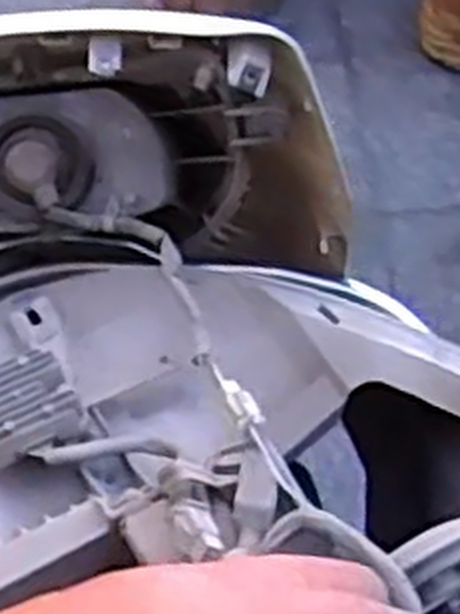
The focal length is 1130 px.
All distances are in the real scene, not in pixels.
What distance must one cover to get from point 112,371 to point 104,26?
0.219 meters

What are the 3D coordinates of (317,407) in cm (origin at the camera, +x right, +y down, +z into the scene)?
(5.2, 5.9, 68.7)

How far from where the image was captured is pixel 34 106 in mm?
802

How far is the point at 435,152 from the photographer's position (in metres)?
1.655

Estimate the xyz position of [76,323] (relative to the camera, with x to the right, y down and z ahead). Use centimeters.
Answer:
(-10.5, 1.1, 78.3)

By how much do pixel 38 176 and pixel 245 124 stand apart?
167mm

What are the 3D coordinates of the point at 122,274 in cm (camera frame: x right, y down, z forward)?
(-7.8, -2.4, 82.5)

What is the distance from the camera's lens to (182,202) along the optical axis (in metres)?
0.841

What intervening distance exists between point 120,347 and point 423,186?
3.107 ft

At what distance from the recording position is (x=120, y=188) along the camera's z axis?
31.68 inches

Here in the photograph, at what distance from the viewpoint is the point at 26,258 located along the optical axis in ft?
3.022

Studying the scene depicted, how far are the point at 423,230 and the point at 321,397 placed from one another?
90.8 centimetres

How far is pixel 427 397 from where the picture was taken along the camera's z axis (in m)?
0.646

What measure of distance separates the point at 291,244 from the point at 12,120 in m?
0.220

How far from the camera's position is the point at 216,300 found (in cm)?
75.9

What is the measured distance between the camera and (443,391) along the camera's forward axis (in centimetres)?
64.2

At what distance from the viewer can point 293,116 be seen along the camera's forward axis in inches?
27.82
